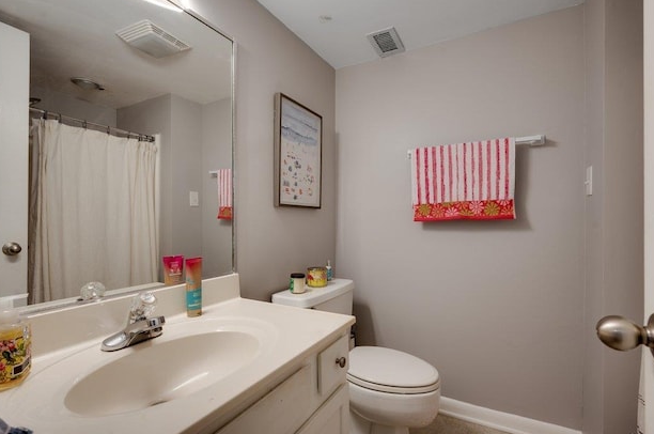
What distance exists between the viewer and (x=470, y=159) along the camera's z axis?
1.57m

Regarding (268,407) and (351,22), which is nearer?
(268,407)

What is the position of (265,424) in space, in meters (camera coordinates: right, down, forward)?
(-0.13, 0.43, 0.61)

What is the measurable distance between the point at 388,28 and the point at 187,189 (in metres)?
1.33

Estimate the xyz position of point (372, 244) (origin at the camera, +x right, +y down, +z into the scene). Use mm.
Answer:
(294, 176, 1907)

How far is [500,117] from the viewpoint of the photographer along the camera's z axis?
158 cm

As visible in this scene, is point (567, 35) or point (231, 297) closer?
point (231, 297)

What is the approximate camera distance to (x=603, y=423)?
3.90 ft

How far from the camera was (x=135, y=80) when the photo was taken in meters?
0.94

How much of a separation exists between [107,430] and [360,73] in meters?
2.05

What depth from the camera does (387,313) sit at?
1.85 meters

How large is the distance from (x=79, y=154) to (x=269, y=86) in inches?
35.7

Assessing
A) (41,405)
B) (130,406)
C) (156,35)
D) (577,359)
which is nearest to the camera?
(41,405)

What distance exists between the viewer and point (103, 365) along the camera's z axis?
0.67m

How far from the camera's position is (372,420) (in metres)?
1.23

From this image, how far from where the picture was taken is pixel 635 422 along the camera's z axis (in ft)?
3.73

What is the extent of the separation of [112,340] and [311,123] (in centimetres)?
139

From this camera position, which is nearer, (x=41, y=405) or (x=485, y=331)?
(x=41, y=405)

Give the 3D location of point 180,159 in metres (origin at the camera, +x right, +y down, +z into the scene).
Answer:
(-0.54, -0.21, 1.09)

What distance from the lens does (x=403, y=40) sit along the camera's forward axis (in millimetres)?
1691

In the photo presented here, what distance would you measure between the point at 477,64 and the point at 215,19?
4.44 feet

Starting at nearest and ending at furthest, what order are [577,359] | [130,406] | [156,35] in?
[130,406], [156,35], [577,359]

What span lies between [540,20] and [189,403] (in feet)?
6.91
